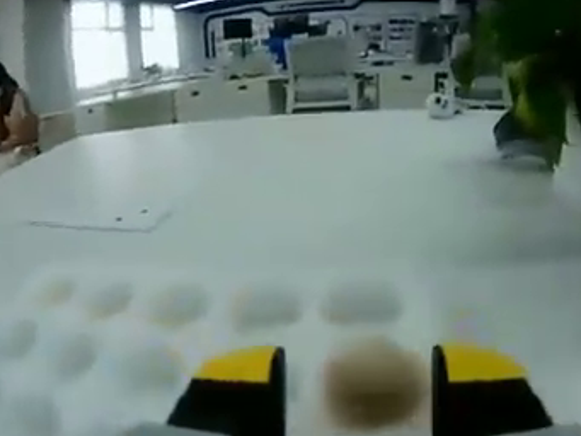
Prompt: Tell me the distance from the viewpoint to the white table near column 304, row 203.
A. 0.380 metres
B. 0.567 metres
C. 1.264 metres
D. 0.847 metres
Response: A. 0.380 metres

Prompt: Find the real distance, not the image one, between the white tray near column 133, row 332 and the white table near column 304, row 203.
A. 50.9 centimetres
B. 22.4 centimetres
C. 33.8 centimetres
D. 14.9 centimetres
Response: B. 22.4 centimetres

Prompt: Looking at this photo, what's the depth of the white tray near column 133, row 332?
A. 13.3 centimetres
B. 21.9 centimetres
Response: B. 21.9 centimetres

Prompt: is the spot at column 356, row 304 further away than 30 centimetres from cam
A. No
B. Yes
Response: A. No

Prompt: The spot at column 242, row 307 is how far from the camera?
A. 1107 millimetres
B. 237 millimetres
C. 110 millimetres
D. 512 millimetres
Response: B. 237 millimetres

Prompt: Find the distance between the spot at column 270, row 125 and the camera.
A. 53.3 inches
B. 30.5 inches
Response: B. 30.5 inches

